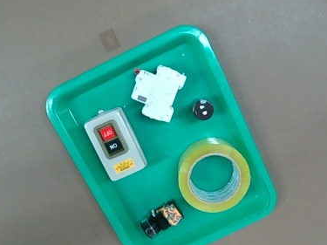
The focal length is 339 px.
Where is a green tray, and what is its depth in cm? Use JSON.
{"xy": [82, 111], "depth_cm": 52.2}
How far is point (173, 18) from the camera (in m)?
0.503
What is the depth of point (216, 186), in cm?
56.7
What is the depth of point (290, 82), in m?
0.538
